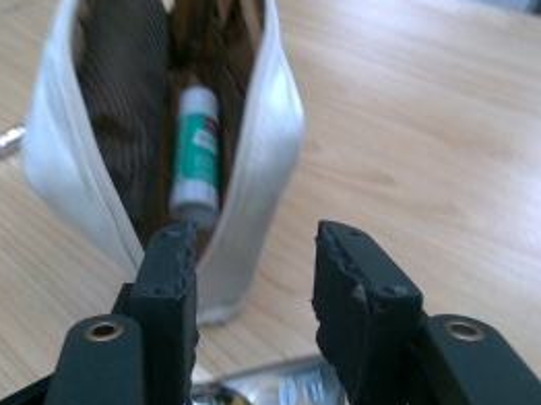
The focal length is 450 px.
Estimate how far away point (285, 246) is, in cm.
22.6
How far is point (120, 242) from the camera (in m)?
0.150
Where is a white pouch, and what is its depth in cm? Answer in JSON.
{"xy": [219, 50], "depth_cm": 24.2}
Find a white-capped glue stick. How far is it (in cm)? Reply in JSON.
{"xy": [195, 170], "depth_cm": 22.8}
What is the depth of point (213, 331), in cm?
19.8
